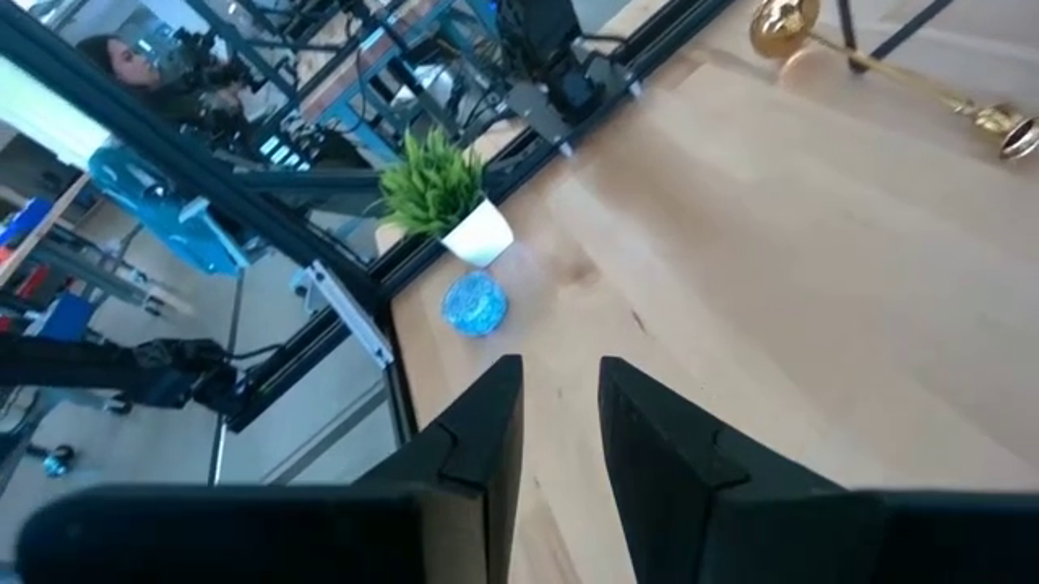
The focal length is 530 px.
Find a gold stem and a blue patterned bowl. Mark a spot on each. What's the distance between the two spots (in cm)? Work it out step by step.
Gold stem: at (961, 104), depth ≈ 37.2 cm
Blue patterned bowl: at (474, 307), depth ≈ 51.4 cm
Difference in the image plane ≈ 38.7 cm
Depth difference = 51.4 - 37.2 = 14.2 cm
Straight-line distance = sqrt(difference in the image plane^2 + depth difference^2) = sqrt(38.7^2 + 14.2^2) = 41.2 cm
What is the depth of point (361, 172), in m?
0.609
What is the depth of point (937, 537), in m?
0.035
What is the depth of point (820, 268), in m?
0.368
